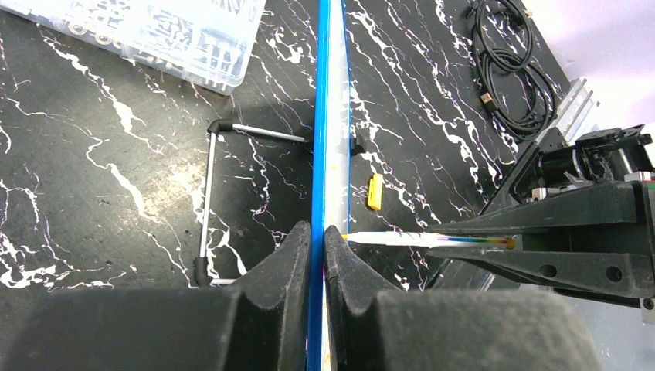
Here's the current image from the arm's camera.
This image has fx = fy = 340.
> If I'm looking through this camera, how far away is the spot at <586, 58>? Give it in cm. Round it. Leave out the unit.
66
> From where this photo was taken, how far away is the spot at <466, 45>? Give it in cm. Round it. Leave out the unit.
54
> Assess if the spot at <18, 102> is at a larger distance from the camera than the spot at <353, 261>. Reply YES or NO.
YES.
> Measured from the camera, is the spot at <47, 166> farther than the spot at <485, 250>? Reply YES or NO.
YES.
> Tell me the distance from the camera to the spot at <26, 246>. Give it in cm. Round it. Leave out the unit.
25
